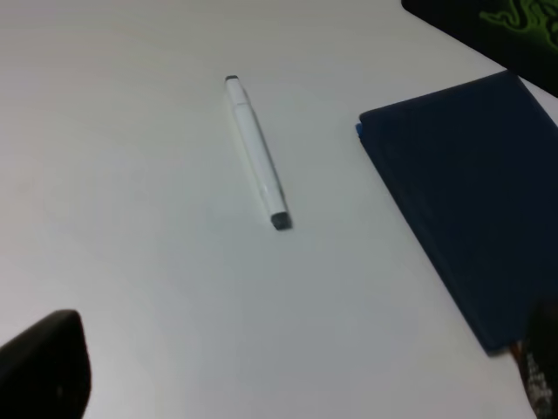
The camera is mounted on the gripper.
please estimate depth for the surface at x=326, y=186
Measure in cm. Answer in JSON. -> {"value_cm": 43.2}
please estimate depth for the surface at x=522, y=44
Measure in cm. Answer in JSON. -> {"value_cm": 49.9}
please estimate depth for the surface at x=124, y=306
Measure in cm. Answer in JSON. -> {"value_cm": 37.1}
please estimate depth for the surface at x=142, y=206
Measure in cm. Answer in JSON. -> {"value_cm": 41.5}
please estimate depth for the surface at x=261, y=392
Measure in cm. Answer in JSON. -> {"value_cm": 34.4}
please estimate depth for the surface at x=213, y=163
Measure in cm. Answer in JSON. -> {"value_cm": 44.0}
